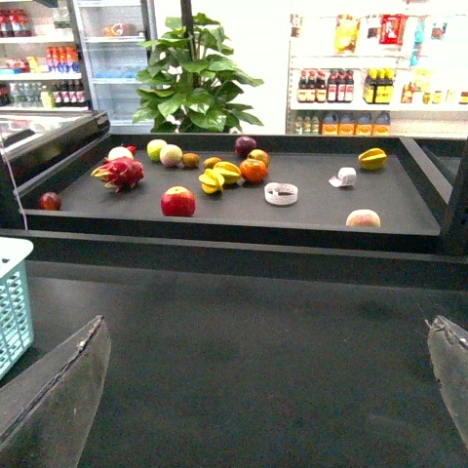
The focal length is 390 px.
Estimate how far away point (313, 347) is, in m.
0.662
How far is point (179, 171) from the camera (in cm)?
139.1
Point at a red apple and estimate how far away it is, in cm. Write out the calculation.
Location: (172, 202)
Opposite edges: (161, 201), (194, 201)
Span in pixels = 194 - 161 = 33 px
Physical span: about 8.8 cm
Depth = focal length * physical span / span in pixels = 390 * 8.8 / 33 = 104.0 cm
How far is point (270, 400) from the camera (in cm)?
57.6
